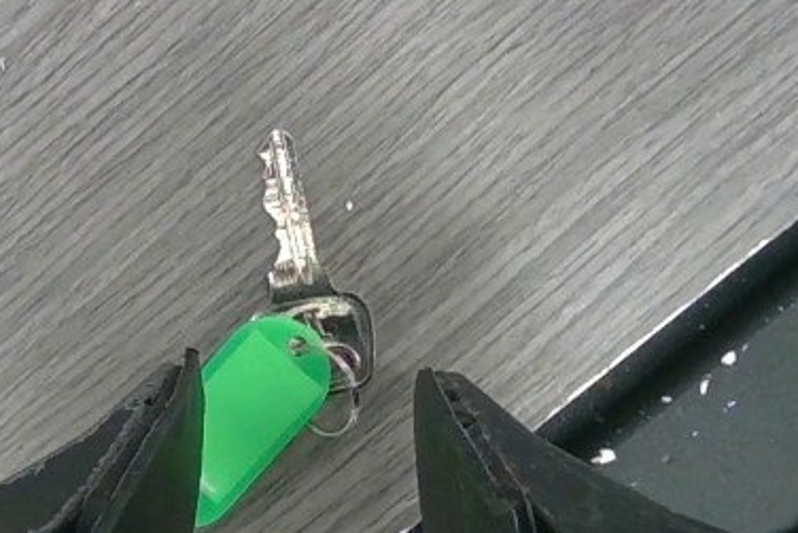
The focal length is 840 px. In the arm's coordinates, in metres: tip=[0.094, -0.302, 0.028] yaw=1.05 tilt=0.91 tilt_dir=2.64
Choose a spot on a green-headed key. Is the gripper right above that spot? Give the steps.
Green-headed key: at (262, 417)
Where the gripper would land: (313, 392)
Offset right in the image: about -0.009 m
Offset up in the image: about -0.004 m
Image right, in the arm's axes = (cos(yaw), sin(yaw)) = (cos(1.05), sin(1.05)) = (0.498, 0.867)
Image up, in the arm's axes = (-sin(yaw), cos(yaw)) = (-0.867, 0.498)
Move = offset right * image right + offset up * image up = -0.009 * (0.498, 0.867) + (-0.004) * (-0.867, 0.498) = (-0.001, -0.010) m
New position = tip + move = (0.094, -0.302) + (-0.001, -0.010) = (0.093, -0.312) m
Length of the move = sqrt((-0.001)^2 + (-0.010)^2) = 0.010 m
Lined up (within 0.02 m)? 0.010 < 0.02, so yes
